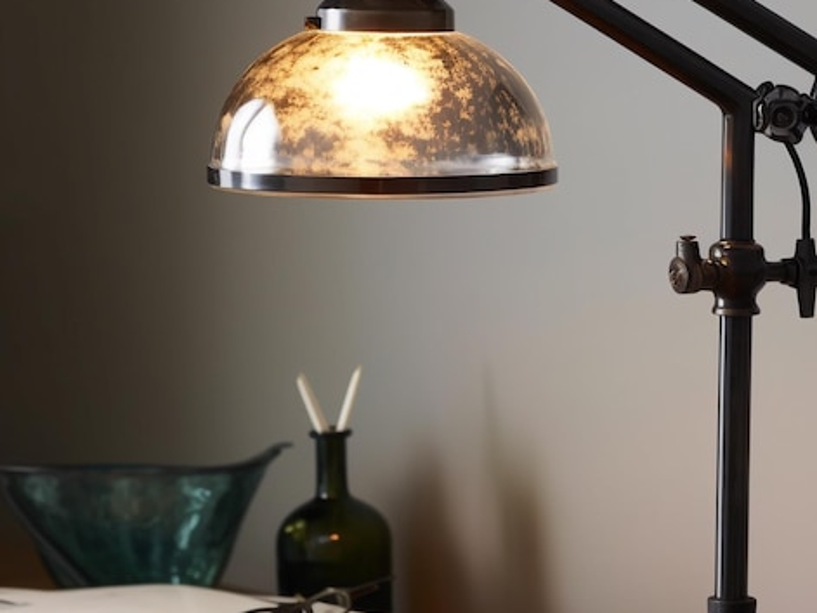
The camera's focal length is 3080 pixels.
From the camera's viewpoint, the farther of the green glass bottle at 335,535 and the lamp vertical post is the green glass bottle.
The estimated distance from the green glass bottle at 335,535 to the lamp vertical post at 734,407 is 0.45m.
The camera is separated from the lamp pivot joint at 720,273 by 1.68m.
The distance of the desk lamp at 500,136 from the lamp pivot joint at 720,273 is about 0.14m.
The estimated depth of the desk lamp from the camera is 1.66m.
